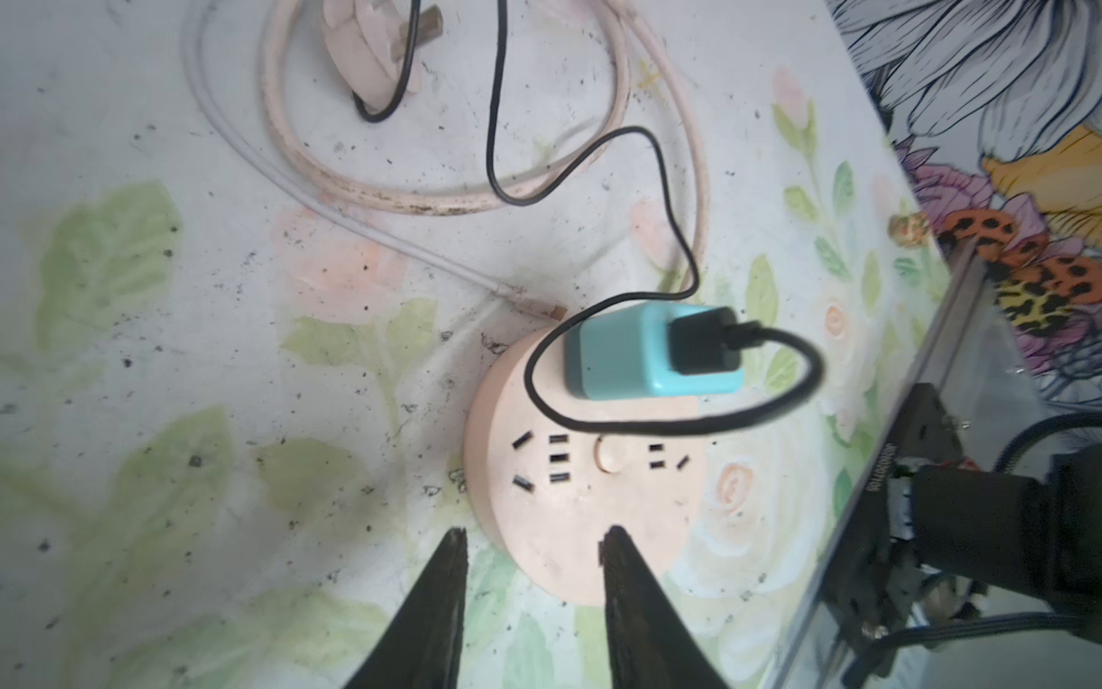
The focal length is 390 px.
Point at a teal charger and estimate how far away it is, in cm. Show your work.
Pixel: (648, 350)
Endpoints: (651, 301), (655, 396)
Size in the image = sqrt((655 - 651)**2 + (396 - 301)**2) = 95 px
Physical size ~ 2.5 cm
Distance = focal length * physical size / size in the image = 390 * 2.5 / 95 = 10.3 cm
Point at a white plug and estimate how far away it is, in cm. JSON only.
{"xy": [365, 30], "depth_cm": 12.9}
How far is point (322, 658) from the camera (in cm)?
12.6
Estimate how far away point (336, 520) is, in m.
0.133
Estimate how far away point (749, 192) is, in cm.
25.6
